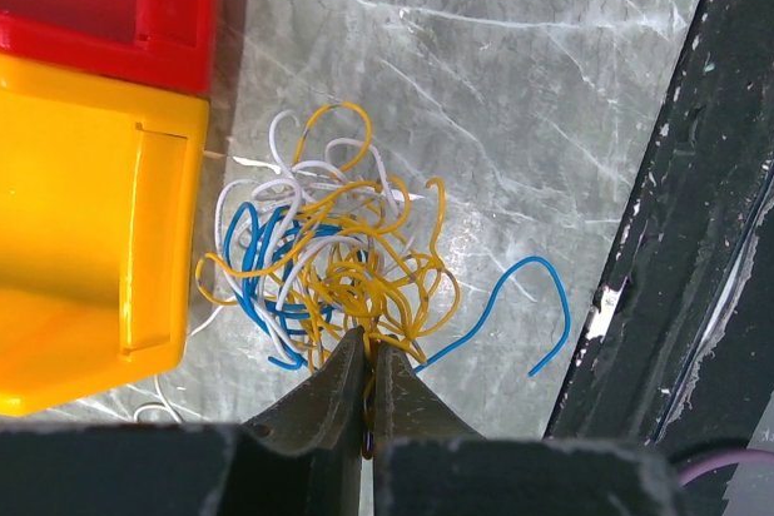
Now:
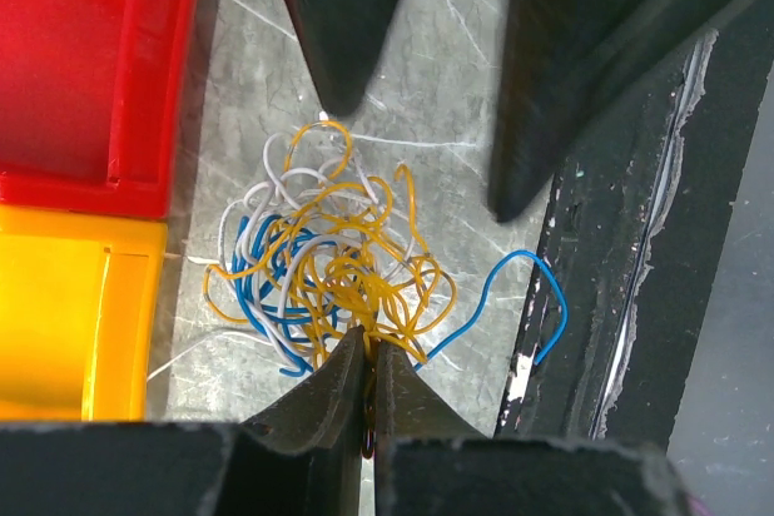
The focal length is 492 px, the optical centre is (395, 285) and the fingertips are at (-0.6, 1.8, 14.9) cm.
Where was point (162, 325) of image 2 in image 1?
[205, 234]
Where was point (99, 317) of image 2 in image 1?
[133, 209]
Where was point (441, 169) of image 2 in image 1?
[532, 58]
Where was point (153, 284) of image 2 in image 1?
[193, 174]
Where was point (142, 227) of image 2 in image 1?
[178, 101]
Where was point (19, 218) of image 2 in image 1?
[33, 75]
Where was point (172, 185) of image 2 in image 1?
[213, 56]
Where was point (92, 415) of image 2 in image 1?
[129, 324]
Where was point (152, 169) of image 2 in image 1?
[188, 28]
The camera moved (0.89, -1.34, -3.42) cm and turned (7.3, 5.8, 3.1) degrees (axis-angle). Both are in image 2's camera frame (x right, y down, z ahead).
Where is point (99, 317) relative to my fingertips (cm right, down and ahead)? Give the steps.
In image 1: (133, 209)
Lens distortion: small
Corrected for the turn = (133, 209) rotated by (-7.3, -5.8, -3.1) degrees = (66, 286)
Parallax in x = 66 - 99 = -33 px
Pixels from centre = 66 - 395 = -329 px
Depth = (focal length × move right - pixels from centre × move ahead) / parallax = (492 × 0.89 - (-329) × (-3.42)) / (-33) = (437.88 - 1125.18) / (-33) = -687.3 / (-33) = 20.8 cm
Right of the camera ≈ -12.7 cm
Down from the camera ≈ 1.4 cm
From the fingertips = (right, down, depth) - fingertips = (-12.7, 1.4, 20.8) - (-0.6, 1.8, 14.9) = (-12.1, -0.4, 5.9) cm
Would closing now pinch that exact spot? no
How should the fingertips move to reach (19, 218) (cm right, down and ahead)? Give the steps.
In image 1: (33, 75)
Lens distortion: small
Corrected for the turn = (33, 75) rotated by (-7.3, -5.8, -3.1) degrees = (-41, 153)
Parallax in y = 153 - 218 = -65 px
Pixels from centre = 153 - 285 = -132 px
Depth = (focal length × move down - pixels from centre × move ahead) / parallax = (492 × (-1.34) - (-132) × (-3.42)) / (-65) = (-659.28 - 451.44) / (-65) = -1110.72 / (-65) = 17.1 cm
Right of the camera ≈ -13.3 cm
Down from the camera ≈ -2.3 cm
From the fingertips = (right, down, depth) - fingertips = (-13.3, -2.3, 17.1) - (-0.6, 1.8, 14.9) = (-12.7, -4.1, 2.2) cm
Would closing now pinch that exact spot? no
